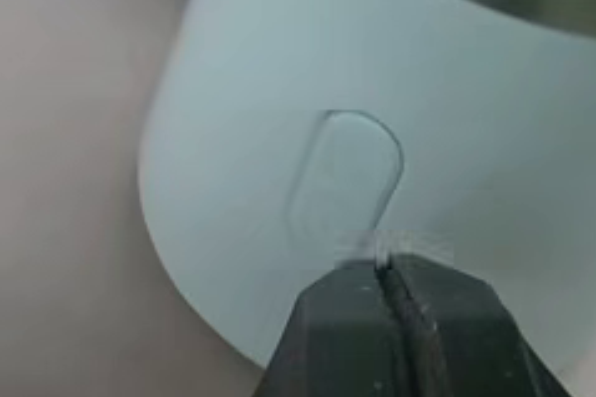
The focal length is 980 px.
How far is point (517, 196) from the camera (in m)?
0.11
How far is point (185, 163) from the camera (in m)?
0.13
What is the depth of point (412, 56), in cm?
10.3
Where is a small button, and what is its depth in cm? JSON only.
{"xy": [347, 181], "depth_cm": 11.1}
